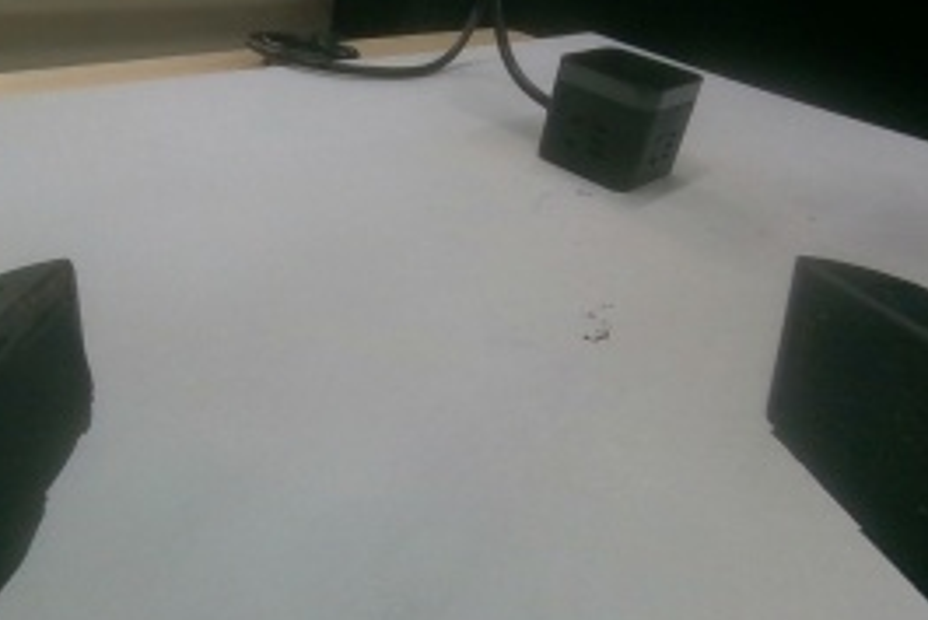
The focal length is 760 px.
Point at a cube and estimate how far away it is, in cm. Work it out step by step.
Location: (621, 117)
Endpoints: (552, 97), (682, 140)
Apparent size = sqrt((682 - 552)^2 + (140 - 97)^2) = 137 px
Physical size ≈ 7.5 cm
Depth = focal length * physical size / apparent size = 760 * 7.5 / 137 = 41.6 cm
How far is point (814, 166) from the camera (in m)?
0.469
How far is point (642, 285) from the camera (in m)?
0.315
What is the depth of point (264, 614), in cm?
16.6
